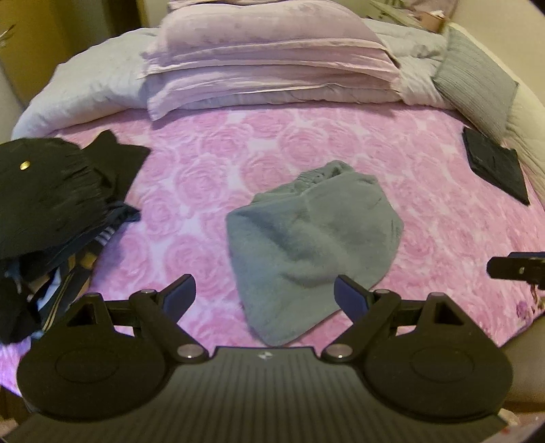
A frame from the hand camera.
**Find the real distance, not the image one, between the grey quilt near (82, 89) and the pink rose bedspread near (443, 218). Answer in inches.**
43.2 in

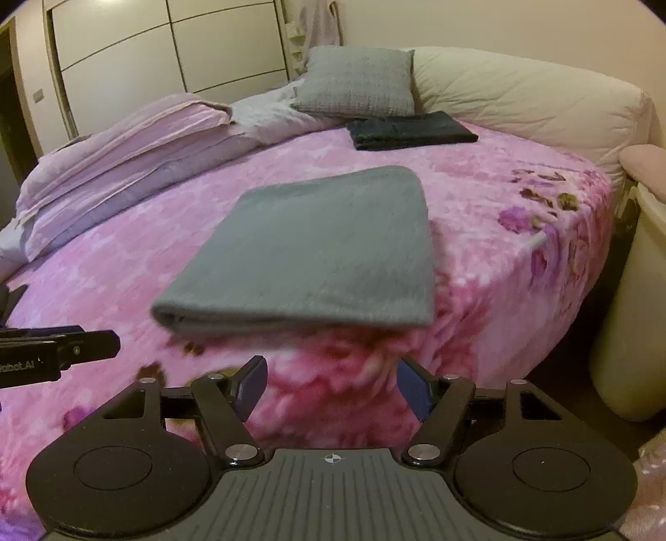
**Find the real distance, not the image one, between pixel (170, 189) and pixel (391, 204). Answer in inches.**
27.2 in

